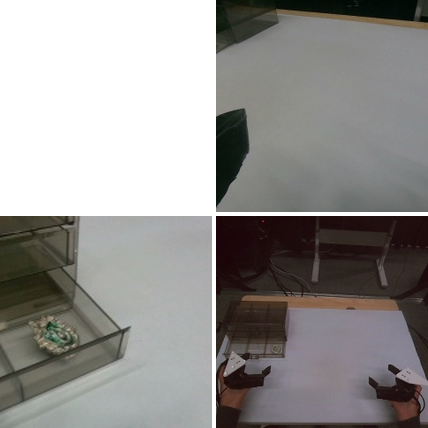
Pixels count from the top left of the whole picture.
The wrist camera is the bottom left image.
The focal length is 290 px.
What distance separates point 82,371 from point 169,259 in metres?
0.204

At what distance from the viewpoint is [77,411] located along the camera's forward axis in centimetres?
17.9

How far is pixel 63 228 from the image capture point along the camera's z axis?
21.3 cm

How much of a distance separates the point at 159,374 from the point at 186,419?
0.037m

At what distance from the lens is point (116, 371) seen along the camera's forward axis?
8.15 inches

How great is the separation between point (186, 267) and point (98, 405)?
0.211 metres

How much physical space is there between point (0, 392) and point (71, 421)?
0.151ft

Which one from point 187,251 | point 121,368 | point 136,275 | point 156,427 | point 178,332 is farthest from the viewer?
point 187,251

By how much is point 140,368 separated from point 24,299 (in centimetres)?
11.8

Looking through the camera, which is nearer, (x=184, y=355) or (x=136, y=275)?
(x=184, y=355)

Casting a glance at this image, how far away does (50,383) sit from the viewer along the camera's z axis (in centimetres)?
18.3

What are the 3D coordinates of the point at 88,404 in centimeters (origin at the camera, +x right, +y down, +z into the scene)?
(-1.1, 5.3, 18.4)

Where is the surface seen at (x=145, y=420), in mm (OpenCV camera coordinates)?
(25, 61, 180)

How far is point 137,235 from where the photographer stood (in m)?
0.385

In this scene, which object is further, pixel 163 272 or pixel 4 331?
pixel 163 272

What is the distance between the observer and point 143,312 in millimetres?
262

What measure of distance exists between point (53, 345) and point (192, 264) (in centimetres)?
20.8

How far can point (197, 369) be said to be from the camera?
0.712ft

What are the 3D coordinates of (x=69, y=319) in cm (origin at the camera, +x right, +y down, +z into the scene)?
(-3.0, -0.2, 24.1)

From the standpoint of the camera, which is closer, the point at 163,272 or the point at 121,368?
the point at 121,368

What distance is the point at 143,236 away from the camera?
38.4 centimetres

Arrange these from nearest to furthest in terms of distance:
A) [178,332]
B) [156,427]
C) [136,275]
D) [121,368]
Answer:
[156,427] < [121,368] < [178,332] < [136,275]

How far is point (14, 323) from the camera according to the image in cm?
23.0
